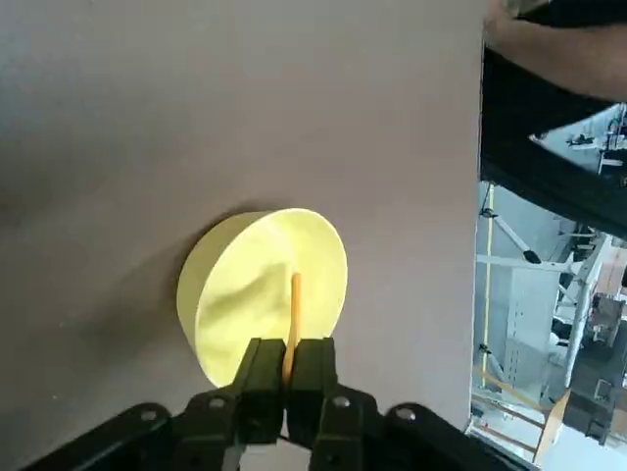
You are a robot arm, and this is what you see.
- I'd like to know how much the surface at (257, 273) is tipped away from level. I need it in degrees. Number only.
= 2
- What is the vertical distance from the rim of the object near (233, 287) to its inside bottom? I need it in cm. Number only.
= 4.2
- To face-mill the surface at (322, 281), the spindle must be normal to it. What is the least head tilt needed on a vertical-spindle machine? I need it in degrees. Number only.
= 68
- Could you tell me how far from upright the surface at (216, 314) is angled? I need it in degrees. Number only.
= 71
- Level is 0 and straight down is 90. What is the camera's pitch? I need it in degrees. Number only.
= 42
